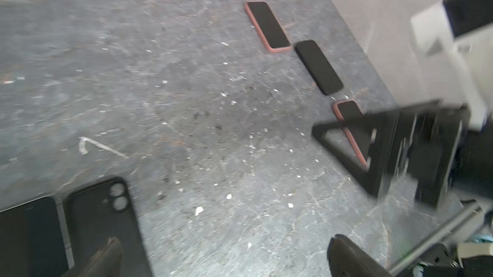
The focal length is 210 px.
Sideways bump of the phone @ (24,246) with the gripper: leading edge is right or left, camera view?
Options: left | right
left
From the middle of the image, which direction, left or right, should a sideways sweep go so that it meets the case @ (109,229) on its way to the border?
Options: left | right
left
